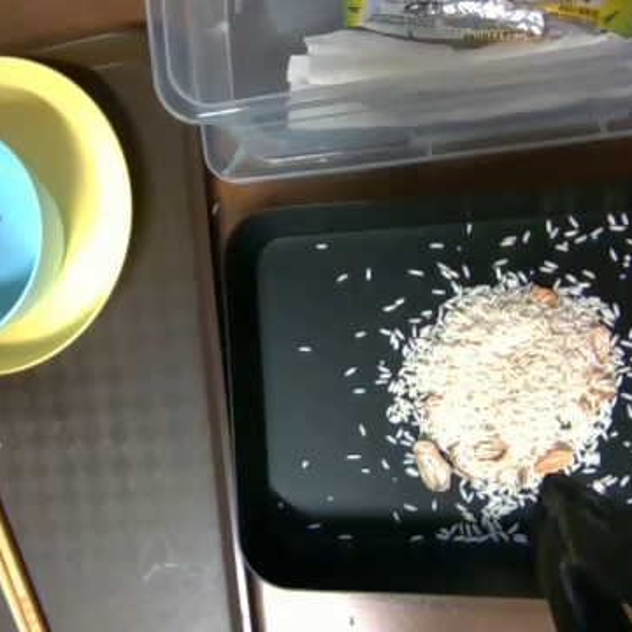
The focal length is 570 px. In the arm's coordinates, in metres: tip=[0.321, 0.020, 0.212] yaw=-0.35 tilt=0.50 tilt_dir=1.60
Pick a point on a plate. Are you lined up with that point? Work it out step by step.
Plate: pixel (0, 95)
Spot straight below the gripper: (325, 391)
Gap right in the image ~ -0.193 m
Gap up in the image ~ 0.173 m
Image right, in the arm's axes = (cos(yaw), sin(yaw)) = (cos(-0.35), sin(-0.35)) = (0.939, -0.343)
Image up, in the arm's axes = (-sin(yaw), cos(yaw)) = (0.343, 0.939)
Move = gap right * image right + gap up * image up = -0.193 * (0.939, -0.343) + 0.173 * (0.343, 0.939) = (-0.122, 0.229) m
New position = tip + move = (0.321, 0.020) + (-0.122, 0.229) = (0.199, 0.249) m
Length of the move = sqrt((-0.122)**2 + 0.229**2) = 0.259 m
Lined up (within 0.02 m)? 0.259 >= 0.02, so no
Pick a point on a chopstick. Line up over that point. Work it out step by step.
Chopstick: pixel (6, 559)
Spot straight below the gripper: (325, 391)
Gap right in the image ~ -0.193 m
Gap up in the image ~ -0.108 m
Image right, in the arm's axes = (cos(yaw), sin(yaw)) = (cos(-0.35), sin(-0.35)) = (0.939, -0.343)
Image up, in the arm's axes = (-sin(yaw), cos(yaw)) = (0.343, 0.939)
Move = gap right * image right + gap up * image up = -0.193 * (0.939, -0.343) + (-0.108) * (0.343, 0.939) = (-0.218, -0.035) m
New position = tip + move = (0.321, 0.020) + (-0.218, -0.035) = (0.103, -0.015) m
Length of the move = sqrt((-0.218)**2 + (-0.035)**2) = 0.221 m
Lined up before moving (within 0.02 m)? 0.221 >= 0.02, so no
